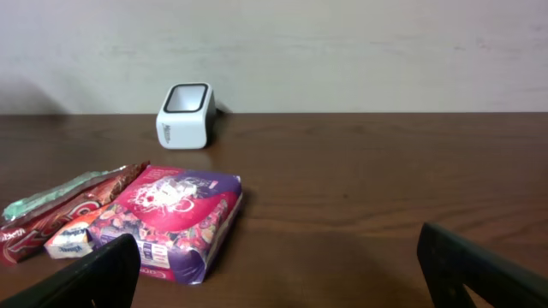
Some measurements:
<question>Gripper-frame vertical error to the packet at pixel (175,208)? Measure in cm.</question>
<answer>down by 9.3 cm</answer>
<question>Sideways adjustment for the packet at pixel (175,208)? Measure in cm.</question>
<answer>left by 9.6 cm</answer>
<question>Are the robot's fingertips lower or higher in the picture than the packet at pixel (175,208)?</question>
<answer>lower</answer>
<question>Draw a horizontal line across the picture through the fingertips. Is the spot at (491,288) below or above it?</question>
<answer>below</answer>
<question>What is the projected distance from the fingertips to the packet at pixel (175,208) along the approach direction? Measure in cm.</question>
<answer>~15.4 cm</answer>
